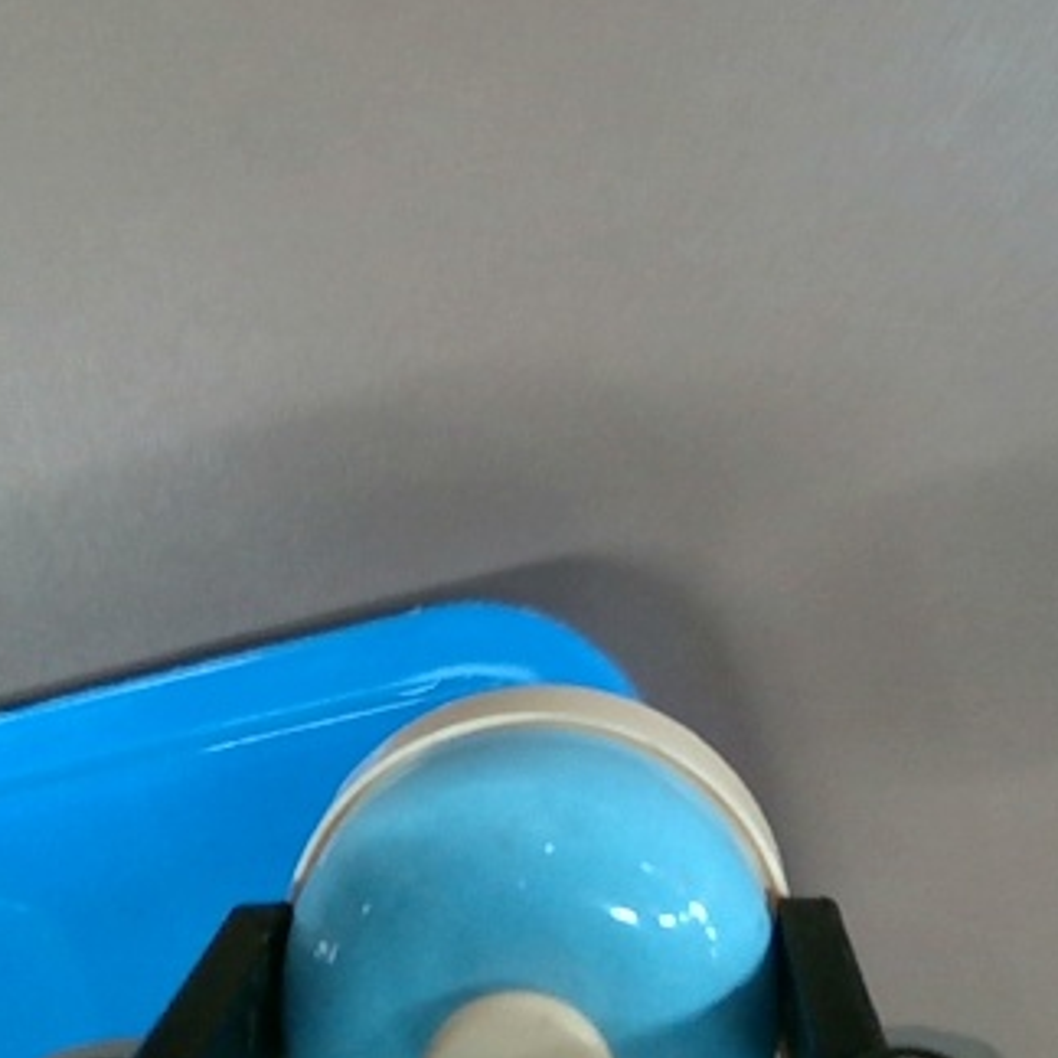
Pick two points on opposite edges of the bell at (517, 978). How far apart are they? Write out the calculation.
Physical size ≈ 5.5 cm
Edges: (285, 973), (775, 984)
Apparent size = sqrt((775 - 285)^2 + (984 - 973)^2) = 490 px
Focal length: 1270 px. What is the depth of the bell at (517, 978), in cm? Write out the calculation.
Distance from the camera = focal length * physical size / apparent size = 1270 * 5.5 / 490 = 14.3 cm
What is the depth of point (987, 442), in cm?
26.0
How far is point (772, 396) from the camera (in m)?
0.264
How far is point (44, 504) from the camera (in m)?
0.285
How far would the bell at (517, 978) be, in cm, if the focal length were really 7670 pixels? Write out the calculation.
Distance from the camera = focal length * physical size / apparent size = 7670 * 5.5 / 490 = 86.1 cm
